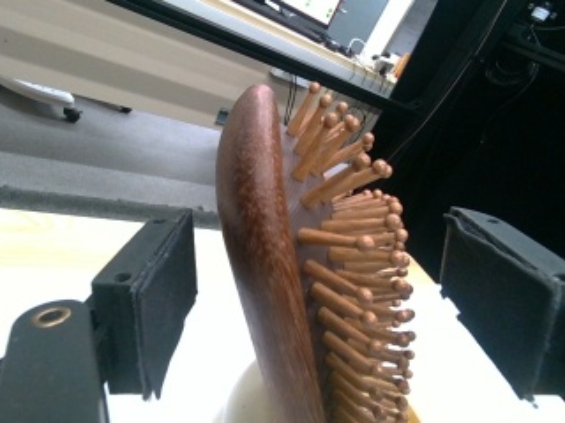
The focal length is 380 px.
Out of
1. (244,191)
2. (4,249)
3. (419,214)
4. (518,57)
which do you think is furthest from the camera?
(419,214)

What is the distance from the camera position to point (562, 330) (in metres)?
0.068

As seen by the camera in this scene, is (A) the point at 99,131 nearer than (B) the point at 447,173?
No

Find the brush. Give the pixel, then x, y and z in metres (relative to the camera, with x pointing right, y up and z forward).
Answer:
(262,265), at (-0.004, -0.010, 0.069)

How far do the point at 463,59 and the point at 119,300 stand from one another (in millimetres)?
1385

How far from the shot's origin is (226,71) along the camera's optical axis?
1.300 metres

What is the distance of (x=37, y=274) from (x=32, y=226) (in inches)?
2.50

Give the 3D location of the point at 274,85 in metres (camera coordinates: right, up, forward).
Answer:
(-0.029, 0.459, 1.390)

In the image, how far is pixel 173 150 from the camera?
1826 mm

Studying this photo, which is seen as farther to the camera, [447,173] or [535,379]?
[447,173]

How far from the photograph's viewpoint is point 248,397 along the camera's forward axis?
153 mm

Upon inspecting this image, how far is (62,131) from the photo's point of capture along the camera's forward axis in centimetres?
154.4

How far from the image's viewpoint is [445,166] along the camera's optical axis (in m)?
1.425

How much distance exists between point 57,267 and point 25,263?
0.021 meters

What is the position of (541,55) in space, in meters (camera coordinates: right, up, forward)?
(0.761, 0.461, 1.124)

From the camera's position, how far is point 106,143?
63.36 inches

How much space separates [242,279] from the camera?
6.9 centimetres

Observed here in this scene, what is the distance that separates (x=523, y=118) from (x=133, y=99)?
127.2 cm
